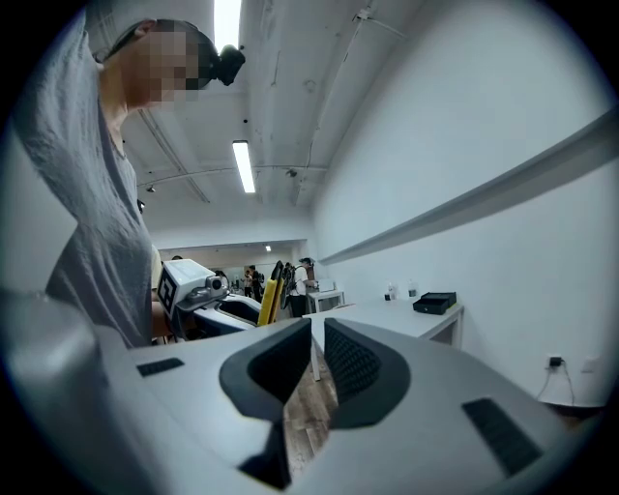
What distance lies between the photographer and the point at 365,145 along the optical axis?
1.38m

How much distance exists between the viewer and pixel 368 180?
1.41 m

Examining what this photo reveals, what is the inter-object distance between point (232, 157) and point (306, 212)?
202.9 cm

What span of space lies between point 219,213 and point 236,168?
1.46m

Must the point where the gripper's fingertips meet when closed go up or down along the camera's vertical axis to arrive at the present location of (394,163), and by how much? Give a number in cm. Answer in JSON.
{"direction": "up", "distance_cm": 74.5}

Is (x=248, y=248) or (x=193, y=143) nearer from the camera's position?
(x=193, y=143)

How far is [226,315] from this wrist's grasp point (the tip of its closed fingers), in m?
0.15

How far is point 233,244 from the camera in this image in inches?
119.00

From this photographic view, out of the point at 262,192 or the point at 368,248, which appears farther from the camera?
the point at 262,192

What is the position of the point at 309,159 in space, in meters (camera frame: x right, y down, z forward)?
(-0.036, -1.306, 2.022)

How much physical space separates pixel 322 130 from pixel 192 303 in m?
2.28

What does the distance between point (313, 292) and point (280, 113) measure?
2934mm

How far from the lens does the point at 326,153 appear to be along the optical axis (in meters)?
2.10

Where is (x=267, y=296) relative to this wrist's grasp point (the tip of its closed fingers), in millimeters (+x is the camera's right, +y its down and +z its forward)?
(-53, 15, 77)

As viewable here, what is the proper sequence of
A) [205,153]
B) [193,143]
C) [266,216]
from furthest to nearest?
1. [266,216]
2. [205,153]
3. [193,143]

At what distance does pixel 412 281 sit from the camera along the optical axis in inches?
43.93

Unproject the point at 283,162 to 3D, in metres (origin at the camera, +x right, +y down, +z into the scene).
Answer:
(-0.506, -1.467, 2.373)

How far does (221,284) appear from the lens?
24.2cm

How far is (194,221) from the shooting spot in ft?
9.44

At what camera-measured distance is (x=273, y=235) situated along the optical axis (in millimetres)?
3261

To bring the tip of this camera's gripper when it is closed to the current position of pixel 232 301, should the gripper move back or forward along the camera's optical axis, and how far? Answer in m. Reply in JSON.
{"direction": "forward", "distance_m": 0.128}

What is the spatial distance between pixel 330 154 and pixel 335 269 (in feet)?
6.64

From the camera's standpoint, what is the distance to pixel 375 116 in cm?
112.1

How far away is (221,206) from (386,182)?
3.45 meters

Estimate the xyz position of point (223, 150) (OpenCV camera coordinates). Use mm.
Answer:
(-1478, -1591, 1973)

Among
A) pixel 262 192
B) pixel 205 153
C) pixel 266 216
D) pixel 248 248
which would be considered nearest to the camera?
pixel 205 153
